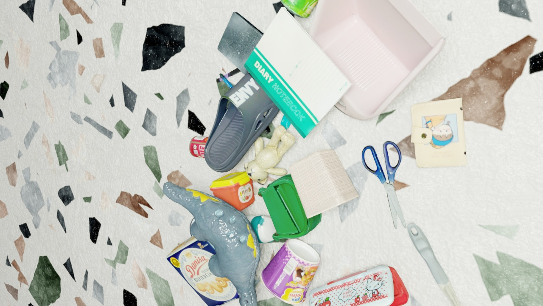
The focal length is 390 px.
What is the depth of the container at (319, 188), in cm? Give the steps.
Opposite edges: (311, 153), (334, 207)
Actual span across the line of sight ≈ 11.6 cm
Apparent span = sqrt((334 - 311)^2 + (207 - 153)^2) = 59 px
Depth = focal length * actual span / apparent span = 390 * 11.6 / 59 = 76.7 cm
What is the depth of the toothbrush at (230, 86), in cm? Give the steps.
Opposite edges: (219, 74), (270, 130)
Actual span across the line of sight ≈ 17.5 cm
Apparent span = sqrt((270 - 219)^2 + (130 - 74)^2) = 76 px
Depth = focal length * actual span / apparent span = 390 * 17.5 / 76 = 89.8 cm
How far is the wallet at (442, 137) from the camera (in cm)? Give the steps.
Opposite edges: (439, 100), (439, 167)
Actual span across the line of sight ≈ 11.6 cm
Apparent span = 167 - 100 = 67 px
Depth = focal length * actual span / apparent span = 390 * 11.6 / 67 = 67.5 cm
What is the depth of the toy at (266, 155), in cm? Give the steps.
Opposite edges: (283, 126), (257, 183)
Actual span across the line of sight ≈ 13.5 cm
Apparent span = sqrt((283 - 257)^2 + (183 - 126)^2) = 63 px
Depth = focal length * actual span / apparent span = 390 * 13.5 / 63 = 83.6 cm
